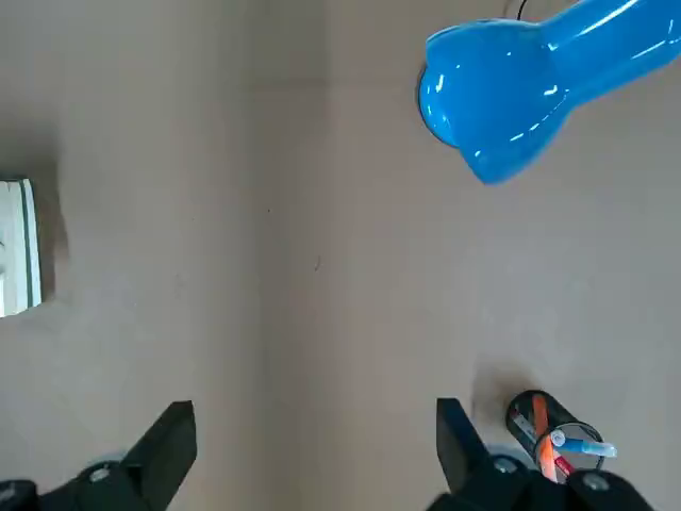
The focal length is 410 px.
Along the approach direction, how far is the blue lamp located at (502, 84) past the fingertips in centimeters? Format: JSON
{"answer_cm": 9.5}
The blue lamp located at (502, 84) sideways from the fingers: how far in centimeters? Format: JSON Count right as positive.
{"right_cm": 10.0}
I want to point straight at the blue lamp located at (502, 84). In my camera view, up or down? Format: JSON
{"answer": "up"}
